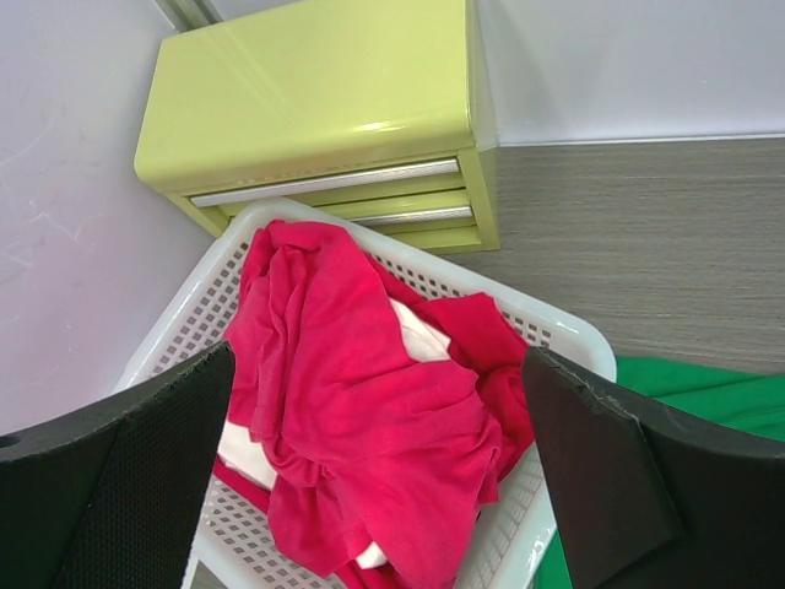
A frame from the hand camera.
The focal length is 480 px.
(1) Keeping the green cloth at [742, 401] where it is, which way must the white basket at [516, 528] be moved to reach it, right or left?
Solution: right
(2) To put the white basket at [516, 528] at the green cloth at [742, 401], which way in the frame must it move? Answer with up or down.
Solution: up
